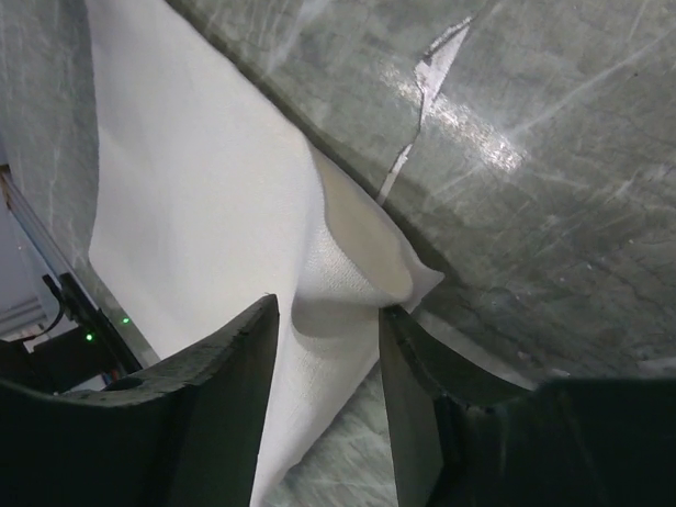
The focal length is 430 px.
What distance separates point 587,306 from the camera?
0.12 metres

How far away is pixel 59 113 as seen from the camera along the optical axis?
0.35 meters

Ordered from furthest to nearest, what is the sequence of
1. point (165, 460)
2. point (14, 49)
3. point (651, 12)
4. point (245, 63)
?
1. point (14, 49)
2. point (245, 63)
3. point (651, 12)
4. point (165, 460)

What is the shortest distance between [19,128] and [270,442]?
456 mm

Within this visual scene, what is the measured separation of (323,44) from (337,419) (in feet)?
0.58

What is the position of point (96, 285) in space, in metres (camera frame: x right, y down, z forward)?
(-0.265, 0.035, 0.471)

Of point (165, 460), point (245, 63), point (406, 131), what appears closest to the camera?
point (165, 460)

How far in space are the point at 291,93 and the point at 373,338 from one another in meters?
0.10

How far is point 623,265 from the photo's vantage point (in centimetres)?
10.6

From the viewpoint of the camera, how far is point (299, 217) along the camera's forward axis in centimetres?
17.4

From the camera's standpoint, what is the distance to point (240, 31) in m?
0.17

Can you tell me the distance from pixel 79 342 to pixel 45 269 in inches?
7.82

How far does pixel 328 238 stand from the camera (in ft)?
0.43

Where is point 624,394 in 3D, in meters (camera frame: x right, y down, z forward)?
(0.022, 0.011, 0.032)

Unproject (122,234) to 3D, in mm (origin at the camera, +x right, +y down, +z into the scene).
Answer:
(-169, -15, 337)

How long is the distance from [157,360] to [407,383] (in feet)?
1.24

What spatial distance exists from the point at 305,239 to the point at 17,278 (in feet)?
2.53

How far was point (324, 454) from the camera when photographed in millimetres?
248

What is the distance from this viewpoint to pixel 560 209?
11.2 centimetres

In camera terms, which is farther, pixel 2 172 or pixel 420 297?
pixel 2 172

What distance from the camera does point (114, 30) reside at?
23.8cm

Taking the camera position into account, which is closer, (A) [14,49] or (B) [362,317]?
(B) [362,317]

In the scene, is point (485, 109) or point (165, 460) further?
point (485, 109)
